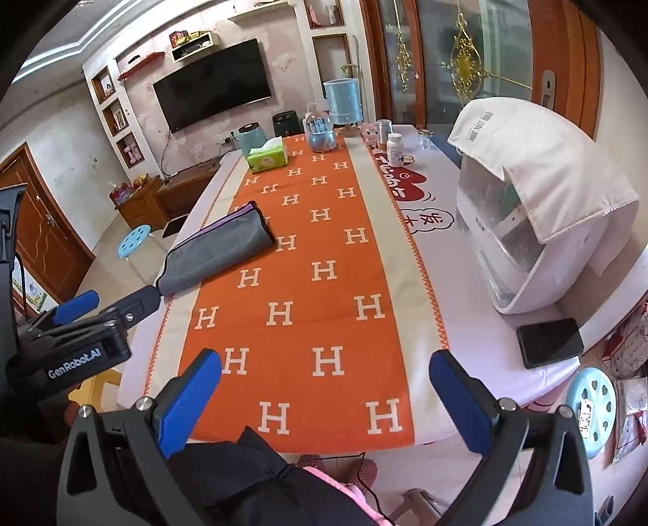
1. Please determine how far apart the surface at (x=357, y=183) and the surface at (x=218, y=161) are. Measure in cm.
205.3 centimetres
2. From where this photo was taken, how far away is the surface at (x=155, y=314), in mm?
455 millimetres
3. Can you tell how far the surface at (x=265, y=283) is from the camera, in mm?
462 millimetres
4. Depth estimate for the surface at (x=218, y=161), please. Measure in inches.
82.5 inches
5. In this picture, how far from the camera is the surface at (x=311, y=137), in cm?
80.3 centimetres
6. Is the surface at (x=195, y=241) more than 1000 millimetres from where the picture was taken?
nope
